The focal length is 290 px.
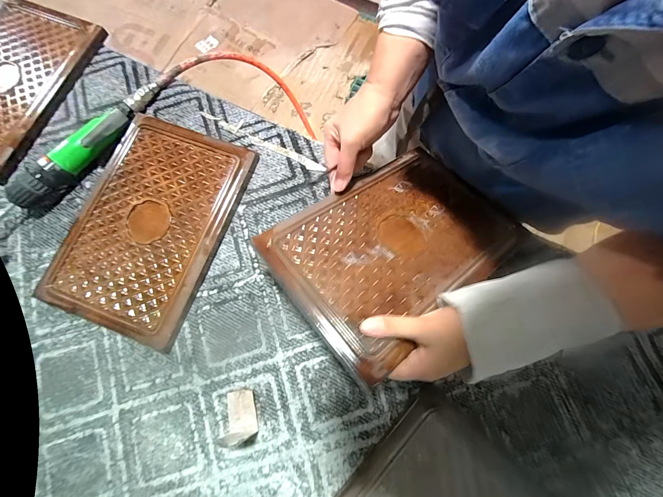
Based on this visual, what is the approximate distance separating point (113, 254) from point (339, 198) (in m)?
0.334

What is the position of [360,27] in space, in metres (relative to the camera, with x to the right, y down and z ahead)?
(0.148, -1.115, 1.481)

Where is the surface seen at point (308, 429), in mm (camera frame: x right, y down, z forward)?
(-30, 235, 380)

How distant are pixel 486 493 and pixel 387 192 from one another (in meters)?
0.390

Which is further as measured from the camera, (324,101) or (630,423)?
(324,101)

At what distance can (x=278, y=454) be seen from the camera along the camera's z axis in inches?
14.77

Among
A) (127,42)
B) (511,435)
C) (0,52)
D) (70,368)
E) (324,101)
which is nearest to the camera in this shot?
(511,435)

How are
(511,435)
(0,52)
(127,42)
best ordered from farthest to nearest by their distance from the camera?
(127,42) > (0,52) > (511,435)

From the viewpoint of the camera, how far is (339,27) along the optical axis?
149.8cm

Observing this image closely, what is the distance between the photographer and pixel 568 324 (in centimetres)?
25.1

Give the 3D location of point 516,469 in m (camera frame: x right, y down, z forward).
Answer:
(0.229, 0.275, 0.364)

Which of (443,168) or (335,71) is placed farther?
(335,71)

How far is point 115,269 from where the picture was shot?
16.36 inches

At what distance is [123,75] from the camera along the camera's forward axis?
20.14 inches

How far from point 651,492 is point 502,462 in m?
0.179

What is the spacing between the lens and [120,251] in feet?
1.383

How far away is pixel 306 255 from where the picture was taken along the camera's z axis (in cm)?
34.2

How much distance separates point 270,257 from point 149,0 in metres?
2.163

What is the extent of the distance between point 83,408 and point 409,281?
46.5 centimetres

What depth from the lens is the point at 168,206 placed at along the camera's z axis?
43.3 cm

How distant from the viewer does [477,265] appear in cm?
36.1

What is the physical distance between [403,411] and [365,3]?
1.935 m

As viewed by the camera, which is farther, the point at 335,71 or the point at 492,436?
the point at 335,71
